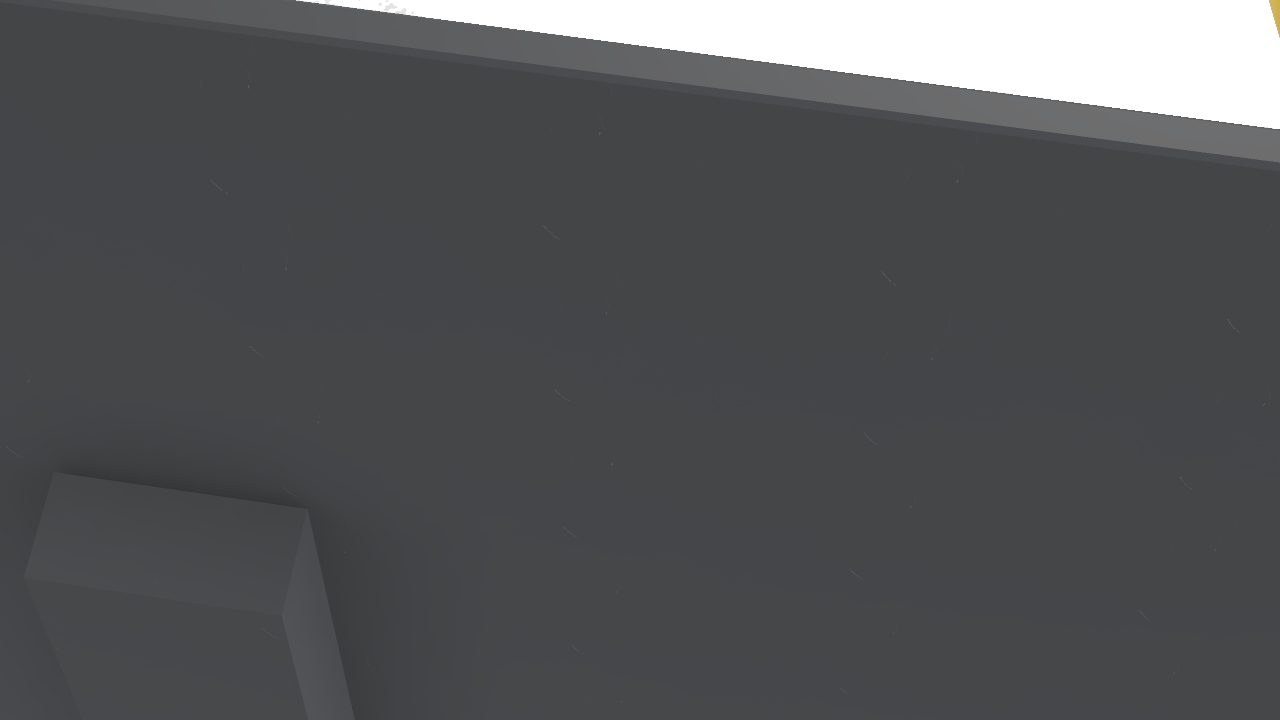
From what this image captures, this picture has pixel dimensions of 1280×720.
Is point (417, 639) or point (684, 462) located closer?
point (684, 462)

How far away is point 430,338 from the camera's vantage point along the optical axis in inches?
23.84

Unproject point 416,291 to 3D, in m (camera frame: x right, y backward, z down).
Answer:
(-0.041, -0.591, -0.013)

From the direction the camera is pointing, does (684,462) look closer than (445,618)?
Yes

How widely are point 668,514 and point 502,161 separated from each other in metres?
0.129

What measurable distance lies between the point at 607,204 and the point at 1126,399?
10.4cm

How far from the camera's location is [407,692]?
2.491ft

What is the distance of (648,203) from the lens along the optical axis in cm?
55.1

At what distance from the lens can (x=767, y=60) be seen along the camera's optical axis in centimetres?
106.9

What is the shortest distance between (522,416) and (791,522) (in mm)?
61

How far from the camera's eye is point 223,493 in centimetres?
68.0

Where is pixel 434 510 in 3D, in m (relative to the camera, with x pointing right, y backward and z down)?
(-0.043, -0.670, 0.031)

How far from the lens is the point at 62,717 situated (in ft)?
2.661

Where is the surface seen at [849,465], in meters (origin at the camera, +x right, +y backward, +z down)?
(0.041, -0.622, 0.020)

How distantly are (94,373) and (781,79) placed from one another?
0.186 metres

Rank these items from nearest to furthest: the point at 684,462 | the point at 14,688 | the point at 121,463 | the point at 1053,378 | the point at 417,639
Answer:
the point at 1053,378
the point at 684,462
the point at 121,463
the point at 417,639
the point at 14,688

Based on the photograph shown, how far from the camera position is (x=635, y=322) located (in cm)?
58.7

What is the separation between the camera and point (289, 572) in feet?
2.196

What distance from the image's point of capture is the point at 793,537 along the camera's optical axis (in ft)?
2.144

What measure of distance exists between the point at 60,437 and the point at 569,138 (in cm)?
18.0

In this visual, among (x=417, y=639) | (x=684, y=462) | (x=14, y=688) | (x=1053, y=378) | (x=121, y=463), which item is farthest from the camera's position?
(x=14, y=688)

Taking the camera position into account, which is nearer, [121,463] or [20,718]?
[121,463]

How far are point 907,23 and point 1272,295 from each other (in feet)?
1.780
